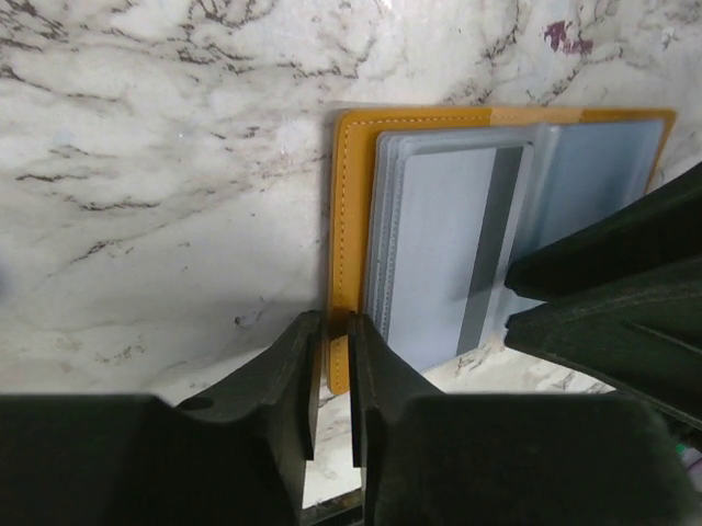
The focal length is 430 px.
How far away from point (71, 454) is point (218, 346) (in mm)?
115

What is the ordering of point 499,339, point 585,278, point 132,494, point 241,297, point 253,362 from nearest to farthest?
1. point 132,494
2. point 253,362
3. point 241,297
4. point 585,278
5. point 499,339

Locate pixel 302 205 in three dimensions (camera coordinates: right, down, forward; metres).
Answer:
(-0.016, -0.019, 0.132)

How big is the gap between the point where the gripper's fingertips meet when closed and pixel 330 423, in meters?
0.060

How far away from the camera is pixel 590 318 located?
0.133m

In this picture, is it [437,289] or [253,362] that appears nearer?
[253,362]

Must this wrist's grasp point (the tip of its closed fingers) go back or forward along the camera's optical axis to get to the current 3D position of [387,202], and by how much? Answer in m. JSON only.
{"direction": "back", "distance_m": 0.018}

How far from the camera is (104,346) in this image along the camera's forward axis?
0.408ft

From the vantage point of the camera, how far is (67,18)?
3.50 inches

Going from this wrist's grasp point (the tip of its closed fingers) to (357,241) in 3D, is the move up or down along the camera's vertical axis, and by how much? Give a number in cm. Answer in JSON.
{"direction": "up", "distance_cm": 2.8}

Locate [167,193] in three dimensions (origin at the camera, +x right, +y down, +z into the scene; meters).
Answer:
(-0.050, -0.020, 0.113)

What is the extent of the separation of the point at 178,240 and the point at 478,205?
0.315 ft

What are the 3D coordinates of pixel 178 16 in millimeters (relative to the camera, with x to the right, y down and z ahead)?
(-40, -57, 97)

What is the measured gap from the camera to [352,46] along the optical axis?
11.7 cm

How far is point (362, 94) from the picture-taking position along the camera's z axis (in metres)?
0.125

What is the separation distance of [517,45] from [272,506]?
14.9 centimetres

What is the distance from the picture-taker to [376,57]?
0.399 feet

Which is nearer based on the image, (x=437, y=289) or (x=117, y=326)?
(x=117, y=326)

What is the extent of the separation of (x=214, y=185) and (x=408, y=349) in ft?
0.297

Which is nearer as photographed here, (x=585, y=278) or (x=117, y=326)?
(x=117, y=326)

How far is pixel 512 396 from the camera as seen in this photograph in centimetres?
3.3

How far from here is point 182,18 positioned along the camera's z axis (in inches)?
3.84

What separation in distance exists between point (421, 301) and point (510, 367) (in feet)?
0.346

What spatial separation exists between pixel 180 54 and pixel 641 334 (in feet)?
0.495

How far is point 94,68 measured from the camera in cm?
9.4

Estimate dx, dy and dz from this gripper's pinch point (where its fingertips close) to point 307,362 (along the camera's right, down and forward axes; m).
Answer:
(-0.005, 0.005, -0.042)

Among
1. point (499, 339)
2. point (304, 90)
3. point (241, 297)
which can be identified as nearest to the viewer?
point (304, 90)
